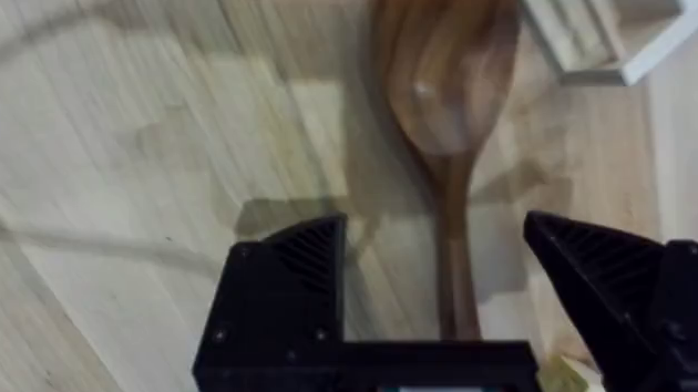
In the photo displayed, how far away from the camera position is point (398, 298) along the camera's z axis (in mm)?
226

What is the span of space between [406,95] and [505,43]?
5.1 cm

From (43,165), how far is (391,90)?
0.154 m

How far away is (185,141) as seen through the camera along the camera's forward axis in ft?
0.595

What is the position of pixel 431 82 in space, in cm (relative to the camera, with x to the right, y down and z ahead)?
(3.7, -5.1, 18.4)

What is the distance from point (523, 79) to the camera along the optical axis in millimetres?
212

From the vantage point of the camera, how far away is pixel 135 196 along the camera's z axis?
0.597 ft

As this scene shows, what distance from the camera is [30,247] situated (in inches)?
6.97

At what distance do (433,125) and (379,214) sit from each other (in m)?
0.054

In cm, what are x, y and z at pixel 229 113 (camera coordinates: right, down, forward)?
(-5.4, -3.7, 18.3)

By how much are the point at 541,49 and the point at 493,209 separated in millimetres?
87

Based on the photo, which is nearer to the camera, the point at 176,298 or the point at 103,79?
the point at 103,79

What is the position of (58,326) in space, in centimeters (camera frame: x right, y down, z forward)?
(-13.7, 6.1, 18.8)

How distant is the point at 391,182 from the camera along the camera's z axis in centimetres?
20.9

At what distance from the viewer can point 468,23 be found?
17.9 centimetres

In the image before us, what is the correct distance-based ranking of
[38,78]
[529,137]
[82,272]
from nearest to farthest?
[38,78]
[82,272]
[529,137]

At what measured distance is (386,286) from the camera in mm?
223

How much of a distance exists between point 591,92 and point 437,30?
0.106 m

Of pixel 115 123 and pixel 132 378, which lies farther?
pixel 132 378

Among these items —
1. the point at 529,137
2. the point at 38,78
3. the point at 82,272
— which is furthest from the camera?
the point at 529,137

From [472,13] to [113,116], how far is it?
0.531ft

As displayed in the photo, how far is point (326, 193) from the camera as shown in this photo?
20.2 centimetres

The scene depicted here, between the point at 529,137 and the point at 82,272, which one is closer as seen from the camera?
the point at 82,272
